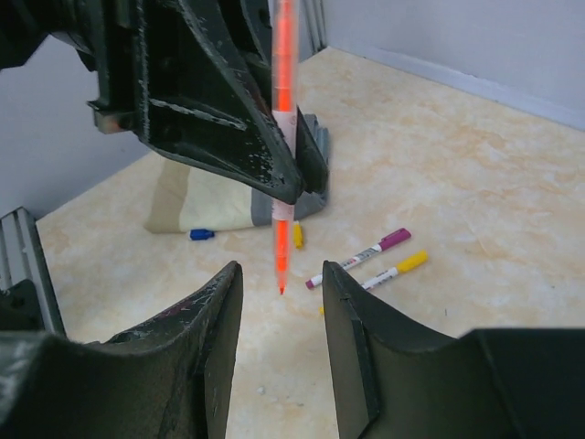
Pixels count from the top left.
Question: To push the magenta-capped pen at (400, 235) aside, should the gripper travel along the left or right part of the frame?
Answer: right

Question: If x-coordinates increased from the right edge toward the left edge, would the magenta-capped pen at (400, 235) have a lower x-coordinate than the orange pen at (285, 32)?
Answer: yes

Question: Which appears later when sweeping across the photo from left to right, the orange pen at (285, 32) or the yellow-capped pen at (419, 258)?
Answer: the yellow-capped pen

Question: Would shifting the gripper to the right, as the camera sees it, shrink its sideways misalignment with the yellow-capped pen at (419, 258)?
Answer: yes

